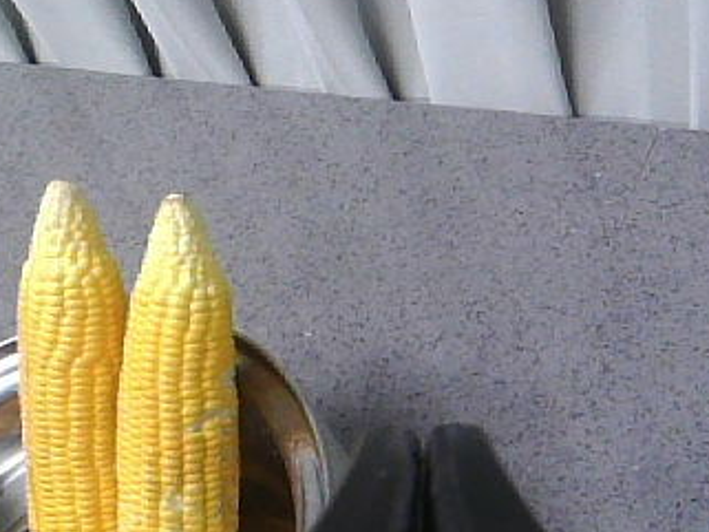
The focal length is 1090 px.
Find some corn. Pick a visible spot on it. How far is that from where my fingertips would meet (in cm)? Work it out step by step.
Where the fingertips would meet: at (424, 509), depth ≈ 12.0 cm
Corn: at (73, 285), depth ≈ 42.6 cm
Ahead = object depth - fingertip depth = 42.6 - 12.0 = 30.6 cm
Right of the fingertips ≈ -13.6 cm
Down from the fingertips ≈ -1.1 cm
Straight-line distance = sqrt(ahead^2 + right^2 + down^2) = sqrt(30.6^2 + (-13.6)^2 + (-1.1)^2) = 33.5 cm
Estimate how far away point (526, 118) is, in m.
0.71
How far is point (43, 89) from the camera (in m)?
0.88
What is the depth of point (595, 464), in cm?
53.2
